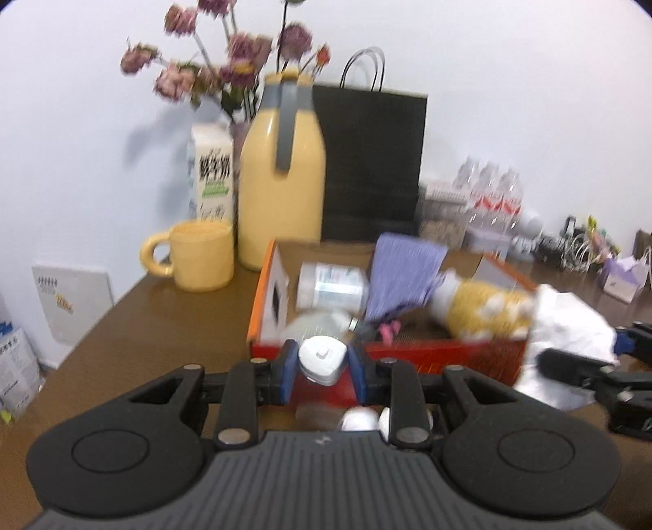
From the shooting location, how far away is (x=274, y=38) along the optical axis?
0.530 metres

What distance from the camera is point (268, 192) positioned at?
1.397ft

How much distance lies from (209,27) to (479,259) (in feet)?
2.503

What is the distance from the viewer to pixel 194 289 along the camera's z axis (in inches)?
15.72

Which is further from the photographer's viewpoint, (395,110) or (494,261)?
(395,110)

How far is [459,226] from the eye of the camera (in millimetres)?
584

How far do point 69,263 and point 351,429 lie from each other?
1.016m

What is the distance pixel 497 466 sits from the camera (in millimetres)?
43

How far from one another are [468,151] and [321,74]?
1.282ft

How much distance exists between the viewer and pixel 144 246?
384 millimetres

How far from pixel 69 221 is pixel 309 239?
0.791 m

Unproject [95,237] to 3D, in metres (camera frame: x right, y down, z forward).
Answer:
(-0.671, -0.104, 0.707)

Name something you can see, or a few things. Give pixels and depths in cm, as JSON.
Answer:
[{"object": "yellow plush toy", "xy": [485, 306], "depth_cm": 23.9}, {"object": "black paper bag", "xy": [371, 163], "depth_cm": 55.4}, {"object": "tall yellow flask", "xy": [281, 179], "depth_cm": 41.8}, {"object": "purple cloth", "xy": [404, 277], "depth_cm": 34.4}, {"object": "yellow mug", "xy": [200, 255], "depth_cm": 38.2}, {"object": "milk carton", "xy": [212, 171], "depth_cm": 49.6}]

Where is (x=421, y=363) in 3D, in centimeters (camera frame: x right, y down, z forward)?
(7.2, 6.8, 21.2)

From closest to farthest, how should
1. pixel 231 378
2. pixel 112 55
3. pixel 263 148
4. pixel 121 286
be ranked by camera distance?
pixel 231 378 → pixel 263 148 → pixel 112 55 → pixel 121 286

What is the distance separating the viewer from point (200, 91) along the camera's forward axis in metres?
0.444

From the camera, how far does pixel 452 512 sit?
36 mm

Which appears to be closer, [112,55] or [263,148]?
[263,148]
